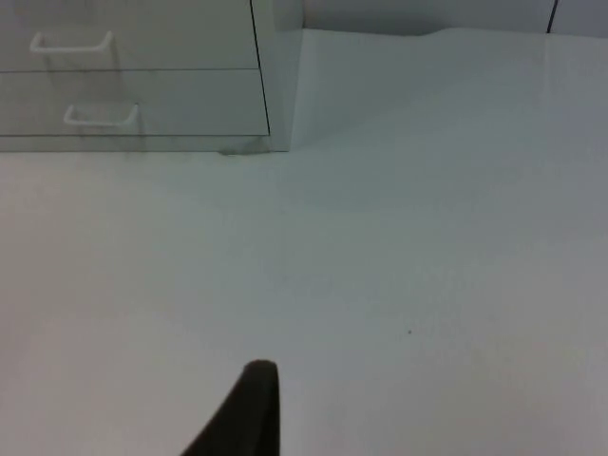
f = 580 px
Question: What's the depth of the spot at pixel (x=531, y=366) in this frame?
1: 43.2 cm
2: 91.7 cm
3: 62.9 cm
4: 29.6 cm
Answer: 1

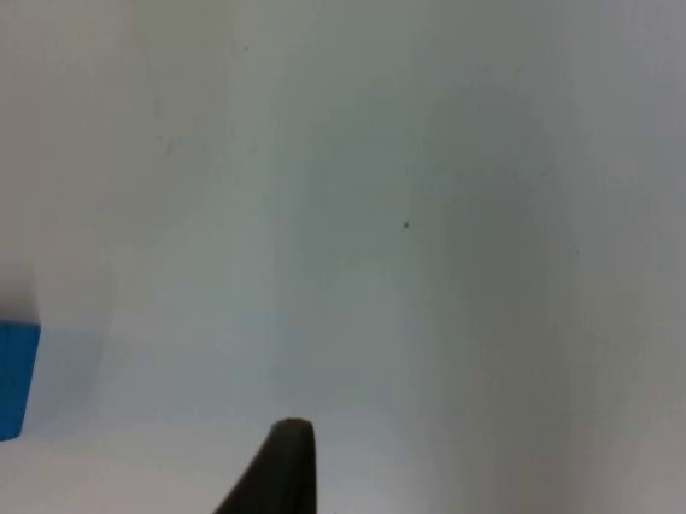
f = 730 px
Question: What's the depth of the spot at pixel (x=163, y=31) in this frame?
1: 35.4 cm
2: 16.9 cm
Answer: 1

